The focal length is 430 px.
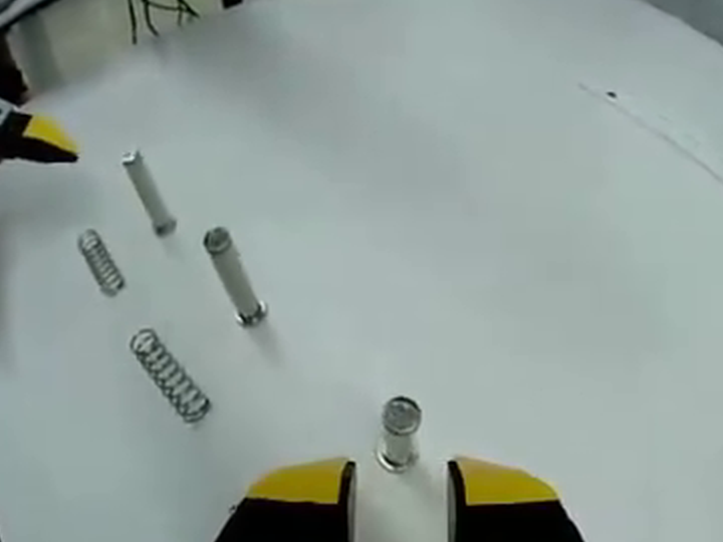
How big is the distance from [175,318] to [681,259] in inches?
12.22

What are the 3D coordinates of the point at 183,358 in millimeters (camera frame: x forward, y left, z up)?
(196, 89, -43)

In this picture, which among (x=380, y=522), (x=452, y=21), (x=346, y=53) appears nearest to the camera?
(x=380, y=522)

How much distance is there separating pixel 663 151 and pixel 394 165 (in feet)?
0.815

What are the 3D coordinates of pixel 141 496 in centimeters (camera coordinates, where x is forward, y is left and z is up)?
(15.3, 10.0, -10.0)

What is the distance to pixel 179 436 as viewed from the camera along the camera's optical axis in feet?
0.561

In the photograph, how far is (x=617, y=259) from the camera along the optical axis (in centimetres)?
22.4

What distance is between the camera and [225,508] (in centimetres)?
15.1

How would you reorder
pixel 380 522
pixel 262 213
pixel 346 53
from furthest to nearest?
pixel 346 53 > pixel 262 213 > pixel 380 522

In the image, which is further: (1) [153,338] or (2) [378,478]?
(1) [153,338]

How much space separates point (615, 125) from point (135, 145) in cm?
42.2

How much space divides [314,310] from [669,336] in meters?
0.196

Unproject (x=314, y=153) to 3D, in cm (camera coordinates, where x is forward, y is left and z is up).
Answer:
(29.0, 3.3, 8.2)

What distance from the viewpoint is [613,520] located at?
0.136m

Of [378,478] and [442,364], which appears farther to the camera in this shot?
[442,364]

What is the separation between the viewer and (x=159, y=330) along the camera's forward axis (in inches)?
8.13

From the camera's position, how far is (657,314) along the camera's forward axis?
199 mm

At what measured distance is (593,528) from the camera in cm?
13.5

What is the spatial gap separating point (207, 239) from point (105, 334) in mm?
103

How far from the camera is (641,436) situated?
158 millimetres

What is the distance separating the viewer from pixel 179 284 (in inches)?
8.83

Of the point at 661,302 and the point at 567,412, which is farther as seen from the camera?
the point at 661,302

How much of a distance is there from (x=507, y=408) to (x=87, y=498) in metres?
0.203
